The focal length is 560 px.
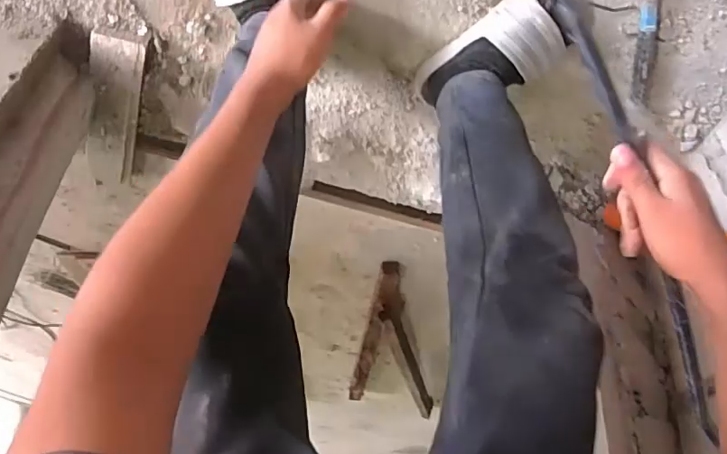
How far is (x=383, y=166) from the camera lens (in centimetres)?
99.0

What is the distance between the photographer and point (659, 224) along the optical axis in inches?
13.86

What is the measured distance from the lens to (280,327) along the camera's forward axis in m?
0.460

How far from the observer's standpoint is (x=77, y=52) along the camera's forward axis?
758 millimetres

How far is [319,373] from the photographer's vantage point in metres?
1.757

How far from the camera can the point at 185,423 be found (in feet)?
1.258

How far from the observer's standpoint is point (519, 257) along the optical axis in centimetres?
53.7

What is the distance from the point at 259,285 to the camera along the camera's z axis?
44.4 centimetres

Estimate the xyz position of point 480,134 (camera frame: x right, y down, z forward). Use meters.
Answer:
(0.142, -0.111, 0.655)

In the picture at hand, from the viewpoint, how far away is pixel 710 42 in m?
0.741
